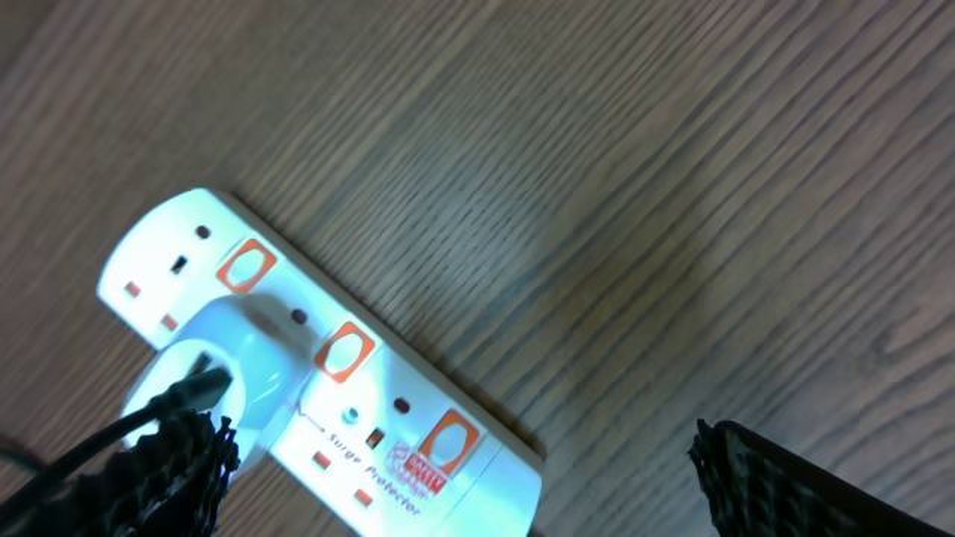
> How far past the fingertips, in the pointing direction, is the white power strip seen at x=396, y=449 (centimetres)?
7.2 cm
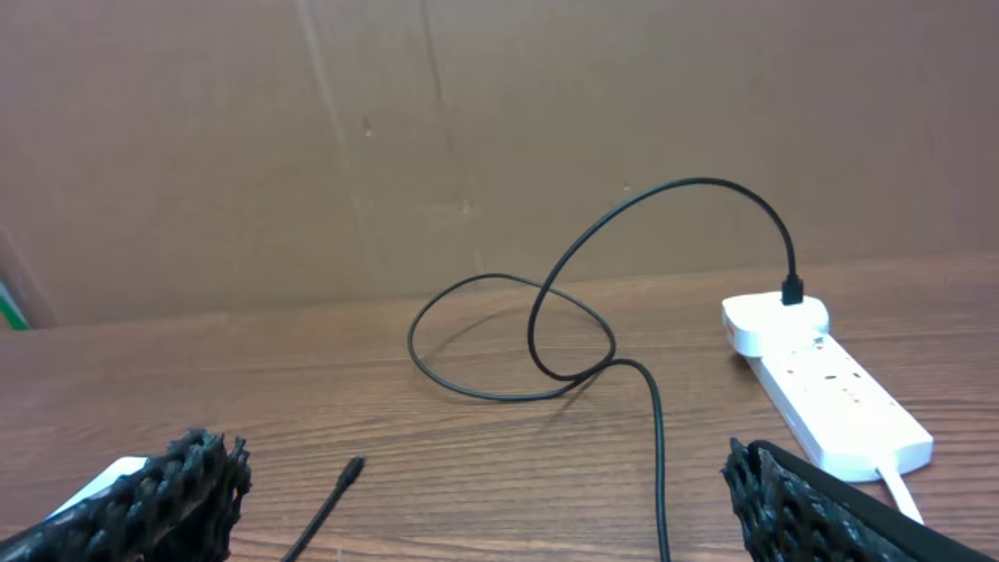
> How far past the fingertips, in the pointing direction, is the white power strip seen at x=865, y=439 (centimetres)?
16.3 cm
